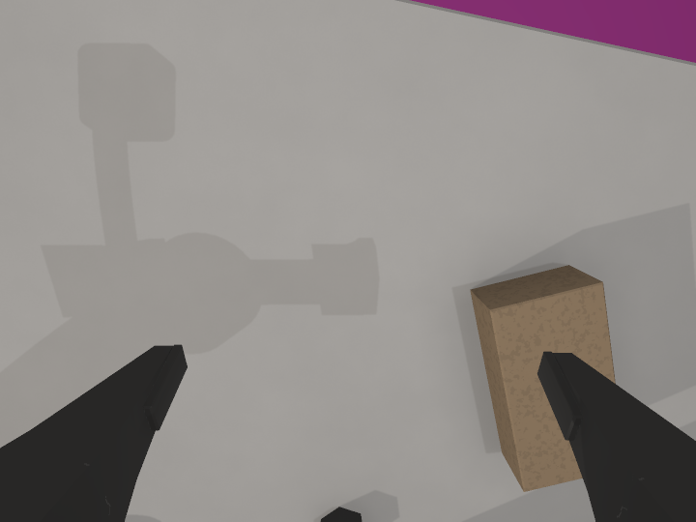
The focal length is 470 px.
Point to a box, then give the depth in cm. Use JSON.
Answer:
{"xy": [515, 356], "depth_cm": 23.5}

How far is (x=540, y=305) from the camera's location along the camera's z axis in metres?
0.230

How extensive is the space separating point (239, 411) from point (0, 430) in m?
0.140

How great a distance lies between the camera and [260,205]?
24.9 cm

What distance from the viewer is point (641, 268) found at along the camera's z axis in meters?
0.264

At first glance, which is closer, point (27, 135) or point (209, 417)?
point (27, 135)

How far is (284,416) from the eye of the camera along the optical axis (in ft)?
0.914

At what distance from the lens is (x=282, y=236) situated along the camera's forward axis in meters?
0.253

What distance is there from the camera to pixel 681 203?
0.256 meters

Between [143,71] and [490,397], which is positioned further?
[490,397]

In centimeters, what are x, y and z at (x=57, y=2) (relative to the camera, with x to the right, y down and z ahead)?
(-13.8, -12.3, 22.3)

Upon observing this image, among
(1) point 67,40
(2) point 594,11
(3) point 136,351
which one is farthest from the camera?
(2) point 594,11

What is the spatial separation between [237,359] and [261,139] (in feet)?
0.405

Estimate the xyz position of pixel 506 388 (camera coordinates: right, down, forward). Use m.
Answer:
(0.081, 0.065, 0.240)

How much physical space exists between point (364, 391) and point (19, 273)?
201 mm

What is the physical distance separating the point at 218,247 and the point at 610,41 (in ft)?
3.263

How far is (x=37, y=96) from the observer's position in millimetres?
232

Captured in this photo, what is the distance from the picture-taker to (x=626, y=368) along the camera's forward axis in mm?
279
